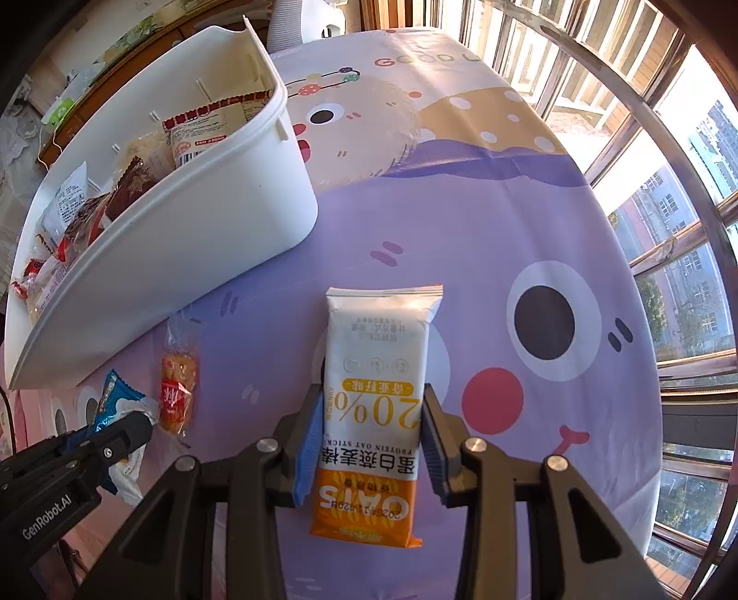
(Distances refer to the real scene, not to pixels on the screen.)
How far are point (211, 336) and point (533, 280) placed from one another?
0.580 feet

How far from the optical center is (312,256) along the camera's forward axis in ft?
0.468

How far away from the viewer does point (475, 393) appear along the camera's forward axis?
123 mm

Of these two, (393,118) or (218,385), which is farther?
(393,118)

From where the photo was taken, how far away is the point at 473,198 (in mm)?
142

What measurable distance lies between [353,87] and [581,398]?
0.871ft

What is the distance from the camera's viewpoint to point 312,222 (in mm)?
142

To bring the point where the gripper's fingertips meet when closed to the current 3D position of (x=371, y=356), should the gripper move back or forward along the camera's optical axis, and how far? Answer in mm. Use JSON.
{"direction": "back", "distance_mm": 19}

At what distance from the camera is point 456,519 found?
110mm

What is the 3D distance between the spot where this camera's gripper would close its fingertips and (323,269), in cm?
6.7

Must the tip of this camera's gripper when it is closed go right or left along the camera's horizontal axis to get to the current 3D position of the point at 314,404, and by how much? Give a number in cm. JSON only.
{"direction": "left", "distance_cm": 2.2}

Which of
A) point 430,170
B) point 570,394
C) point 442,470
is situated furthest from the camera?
point 430,170

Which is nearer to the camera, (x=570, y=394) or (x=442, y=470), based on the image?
(x=442, y=470)

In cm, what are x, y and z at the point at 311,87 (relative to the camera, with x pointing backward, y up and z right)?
(-17.5, 19.3, -5.0)

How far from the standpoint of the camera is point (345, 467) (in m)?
0.098

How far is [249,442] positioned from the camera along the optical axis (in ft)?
0.415

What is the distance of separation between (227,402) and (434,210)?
151 mm

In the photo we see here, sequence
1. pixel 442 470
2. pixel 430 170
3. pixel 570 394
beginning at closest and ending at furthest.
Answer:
1. pixel 442 470
2. pixel 570 394
3. pixel 430 170

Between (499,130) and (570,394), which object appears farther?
(499,130)

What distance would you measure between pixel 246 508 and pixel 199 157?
11.7 cm

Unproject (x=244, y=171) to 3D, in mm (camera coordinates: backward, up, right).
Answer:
(-100, 62, -54)

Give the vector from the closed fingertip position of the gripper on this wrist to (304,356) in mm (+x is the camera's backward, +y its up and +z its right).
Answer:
(-4, 18, -33)

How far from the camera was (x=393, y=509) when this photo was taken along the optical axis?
9.0 cm

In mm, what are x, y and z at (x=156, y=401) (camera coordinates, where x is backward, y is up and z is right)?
(-135, -53, -135)

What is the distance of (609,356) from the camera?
11.7cm

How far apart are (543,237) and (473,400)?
0.323 feet

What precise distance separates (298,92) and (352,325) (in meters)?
0.208
